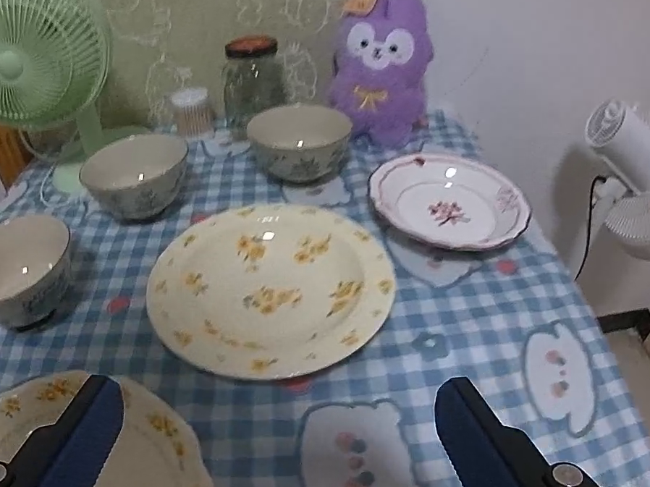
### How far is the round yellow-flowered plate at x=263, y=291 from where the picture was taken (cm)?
39.4 centimetres

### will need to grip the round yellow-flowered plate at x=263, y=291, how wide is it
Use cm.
20.2 centimetres

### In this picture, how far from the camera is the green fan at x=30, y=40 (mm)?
374 millimetres

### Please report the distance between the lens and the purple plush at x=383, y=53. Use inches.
20.8 inches

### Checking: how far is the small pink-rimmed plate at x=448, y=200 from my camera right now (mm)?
477 millimetres

